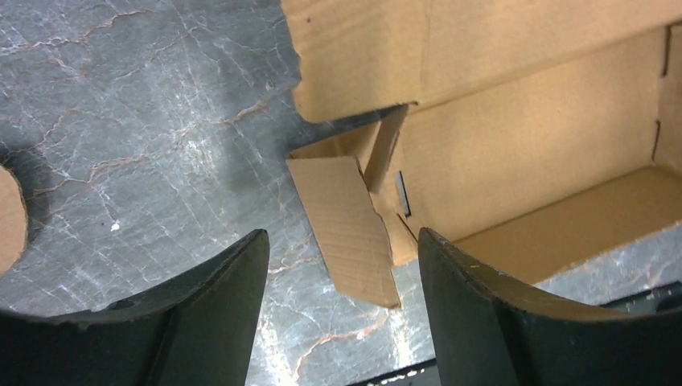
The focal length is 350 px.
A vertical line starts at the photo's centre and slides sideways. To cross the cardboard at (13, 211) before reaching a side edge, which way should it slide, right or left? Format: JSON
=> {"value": "left"}
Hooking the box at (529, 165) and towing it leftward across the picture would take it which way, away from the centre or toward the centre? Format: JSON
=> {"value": "toward the centre"}
